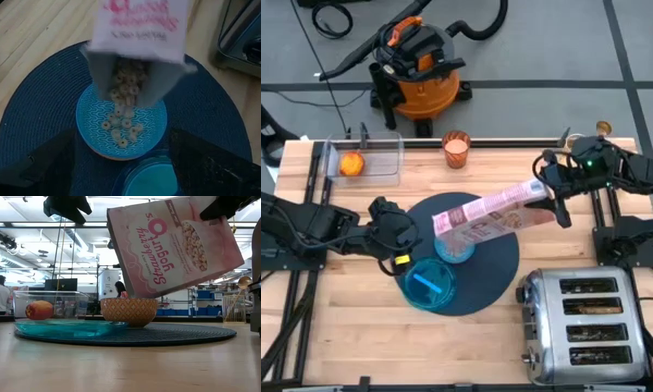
Estimate depth: the round dark blue-grey mat @ (41,123). Tell me briefly.
Answer: I'd estimate 33.7 cm.
How far off is the small light-blue patterned bowl @ (120,121) from whoever took this picture? Tell me briefly.
Answer: Looks like 29.3 cm.
depth of point (15,54)
Tell me briefly.
Answer: Close to 39.9 cm.
Determine the distance from the round dark blue-grey mat @ (41,123) to the small light-blue patterned bowl @ (120,121). Tell me briefly.
Answer: ~13.3 cm
Farther one, point (139,161) or point (75,16)? Tell me briefly.
Answer: Point (75,16) is further.
Could you estimate how much farther point (202,45) is from the camera than point (141,36)? Tell me briefly.
Answer: I'd say 33.0 cm.
How far off is point (67,63) from whoever took this picture? Tell me briefly.
Answer: It's roughly 39.7 cm from the lens.
